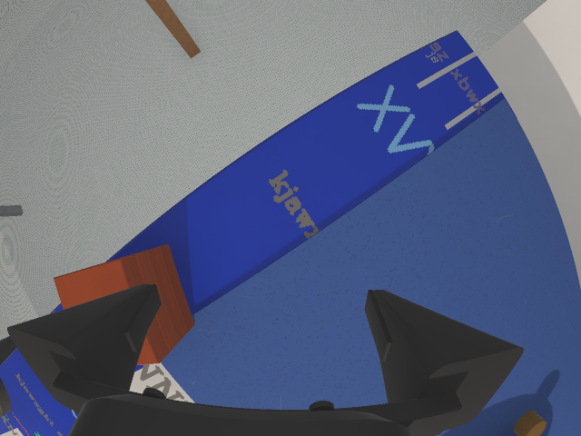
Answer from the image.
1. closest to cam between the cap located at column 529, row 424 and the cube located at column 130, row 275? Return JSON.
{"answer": "cube"}
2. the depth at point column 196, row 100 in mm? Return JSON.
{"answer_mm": 1079}
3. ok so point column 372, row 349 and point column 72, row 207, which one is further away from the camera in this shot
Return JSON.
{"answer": "point column 72, row 207"}
